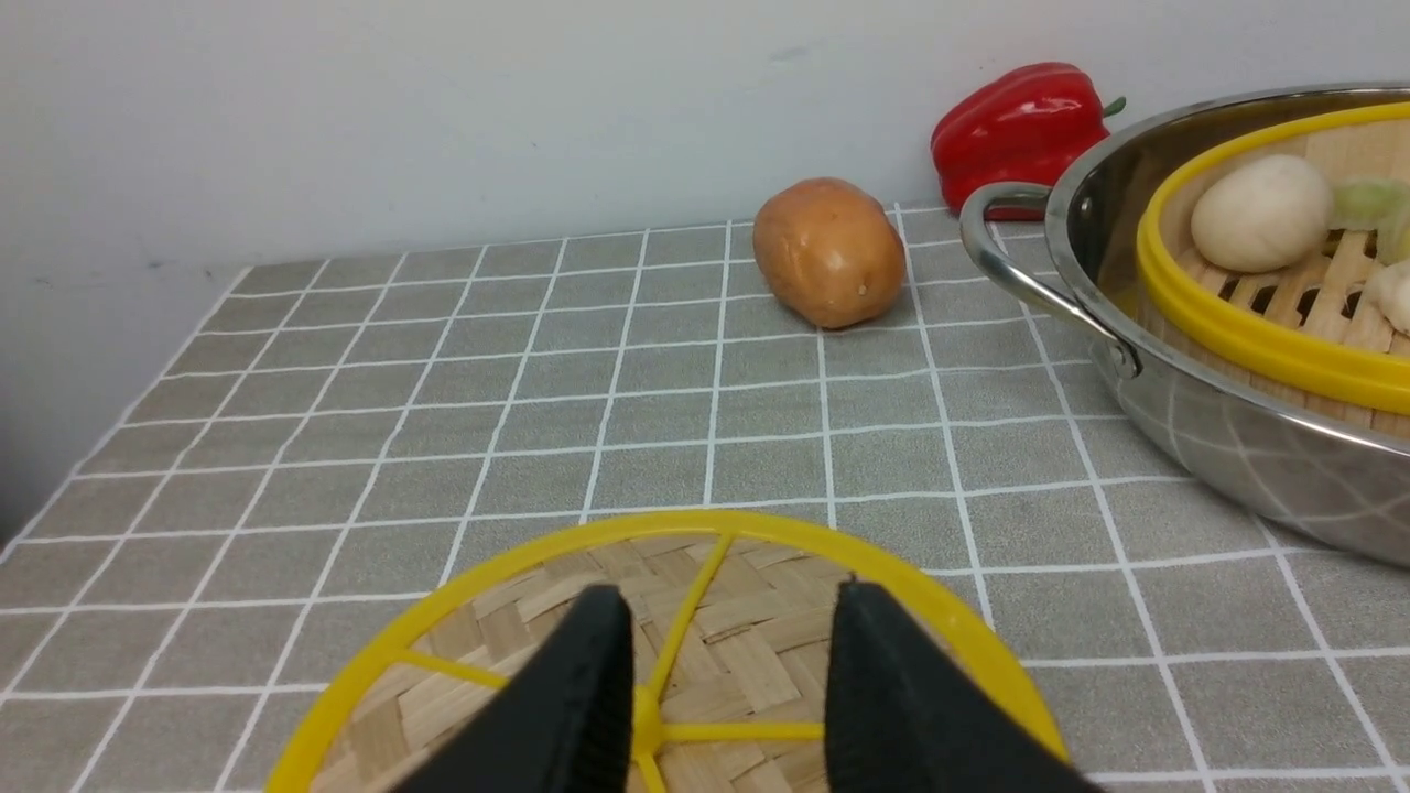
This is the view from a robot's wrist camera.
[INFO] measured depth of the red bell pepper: 19 in
